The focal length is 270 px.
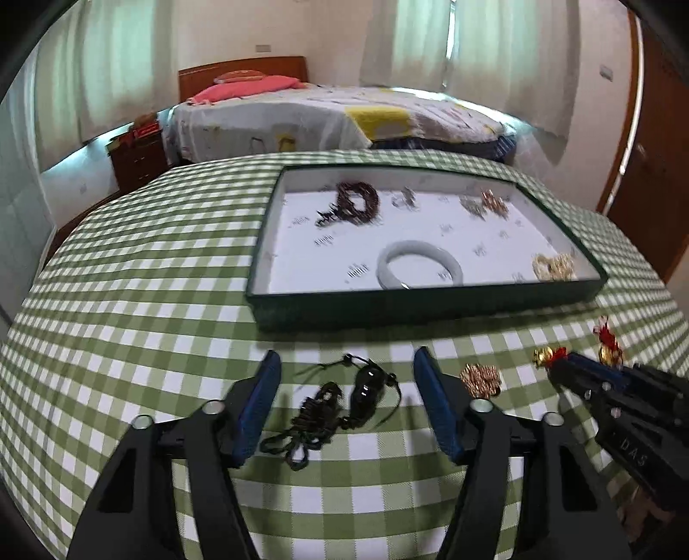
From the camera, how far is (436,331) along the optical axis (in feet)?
0.548

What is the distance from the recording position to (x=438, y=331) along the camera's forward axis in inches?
6.57

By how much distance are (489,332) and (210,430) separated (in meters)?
0.175

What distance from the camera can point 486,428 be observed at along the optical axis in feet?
0.204

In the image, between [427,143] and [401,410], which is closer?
[401,410]

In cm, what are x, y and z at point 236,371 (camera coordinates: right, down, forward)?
(-6.6, 4.9, 14.1)

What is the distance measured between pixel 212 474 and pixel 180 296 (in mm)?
170

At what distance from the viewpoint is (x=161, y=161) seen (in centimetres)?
143.5

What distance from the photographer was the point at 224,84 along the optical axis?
141.9 centimetres

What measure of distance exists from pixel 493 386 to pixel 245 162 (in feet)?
1.500

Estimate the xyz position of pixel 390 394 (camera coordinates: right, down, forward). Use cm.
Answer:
(2.3, 5.8, 13.6)

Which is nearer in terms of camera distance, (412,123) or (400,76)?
(412,123)

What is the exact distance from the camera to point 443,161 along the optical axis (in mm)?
480

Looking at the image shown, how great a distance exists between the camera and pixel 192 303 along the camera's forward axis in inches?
6.88

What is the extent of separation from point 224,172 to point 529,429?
45.4 cm

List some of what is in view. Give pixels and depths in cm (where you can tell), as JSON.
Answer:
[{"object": "red-and-gold charm", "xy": [545, 358], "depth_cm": 14.4}, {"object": "white bangle", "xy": [420, 269]}, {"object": "checked counter", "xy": [129, 302], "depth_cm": 17.0}, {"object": "tray", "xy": [426, 297], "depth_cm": 14.9}, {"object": "dark bead bracelet", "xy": [355, 203]}, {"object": "rose-gold chain", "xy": [480, 379]}]

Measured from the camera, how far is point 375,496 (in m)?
0.096

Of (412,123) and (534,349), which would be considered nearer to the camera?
(534,349)
